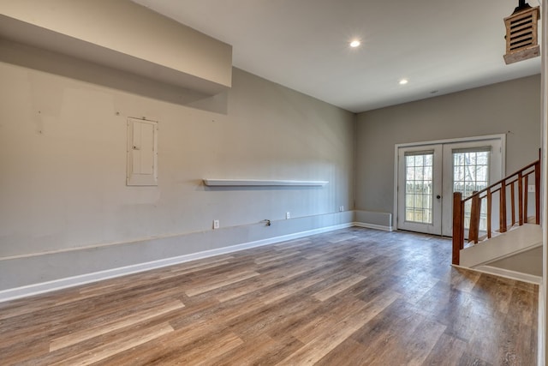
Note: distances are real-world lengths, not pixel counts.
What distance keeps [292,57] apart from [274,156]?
173 centimetres

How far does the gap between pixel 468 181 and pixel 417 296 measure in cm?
358

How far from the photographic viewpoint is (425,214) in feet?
18.0

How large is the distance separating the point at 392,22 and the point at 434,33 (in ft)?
2.15

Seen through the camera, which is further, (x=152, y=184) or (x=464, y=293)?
(x=152, y=184)

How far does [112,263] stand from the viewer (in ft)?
9.55

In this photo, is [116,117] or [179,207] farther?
[179,207]

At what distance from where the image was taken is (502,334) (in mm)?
1876

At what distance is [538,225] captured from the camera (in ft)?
9.26

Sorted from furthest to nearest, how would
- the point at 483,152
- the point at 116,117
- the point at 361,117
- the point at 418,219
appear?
the point at 361,117, the point at 418,219, the point at 483,152, the point at 116,117

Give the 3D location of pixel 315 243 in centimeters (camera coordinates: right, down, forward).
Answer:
(78, 114, 455)

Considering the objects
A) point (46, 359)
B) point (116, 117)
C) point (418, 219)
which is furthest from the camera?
point (418, 219)

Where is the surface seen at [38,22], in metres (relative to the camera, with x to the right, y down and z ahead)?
(-2.07, -1.41, 2.13)

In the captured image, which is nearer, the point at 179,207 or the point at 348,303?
the point at 348,303

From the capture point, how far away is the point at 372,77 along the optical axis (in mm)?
4352

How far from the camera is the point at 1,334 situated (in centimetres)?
184

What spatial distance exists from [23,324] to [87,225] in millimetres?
1053

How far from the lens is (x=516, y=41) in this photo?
6.93 ft

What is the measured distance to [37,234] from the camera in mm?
2531

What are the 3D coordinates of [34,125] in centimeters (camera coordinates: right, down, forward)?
(-248, -59, 251)

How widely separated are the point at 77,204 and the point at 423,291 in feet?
12.9

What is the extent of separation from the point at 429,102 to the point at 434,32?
9.14 feet

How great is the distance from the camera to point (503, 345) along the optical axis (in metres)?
1.76
